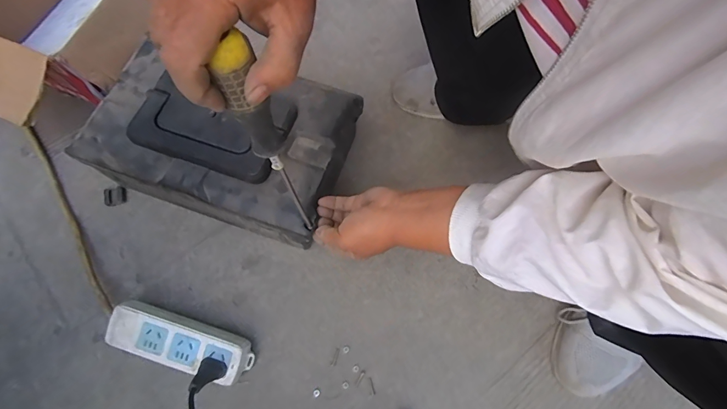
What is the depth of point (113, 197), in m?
0.530
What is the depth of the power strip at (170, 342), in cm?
45.6
